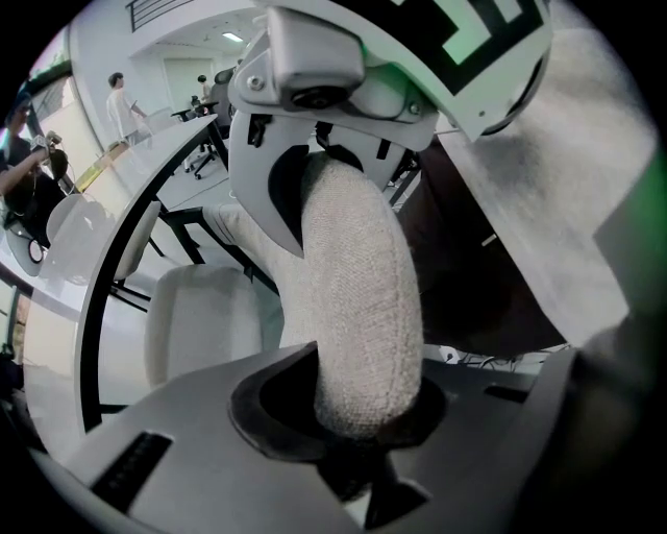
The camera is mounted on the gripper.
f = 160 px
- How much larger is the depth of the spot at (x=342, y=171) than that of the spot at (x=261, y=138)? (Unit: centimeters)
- 3.0 centimeters
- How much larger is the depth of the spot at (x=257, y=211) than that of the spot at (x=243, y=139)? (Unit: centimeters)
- 3.7 centimeters
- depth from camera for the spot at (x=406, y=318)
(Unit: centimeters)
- 7.0 centimeters
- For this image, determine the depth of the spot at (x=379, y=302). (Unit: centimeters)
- 7.5 centimeters
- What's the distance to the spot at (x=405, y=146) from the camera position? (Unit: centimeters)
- 8.1 centimeters
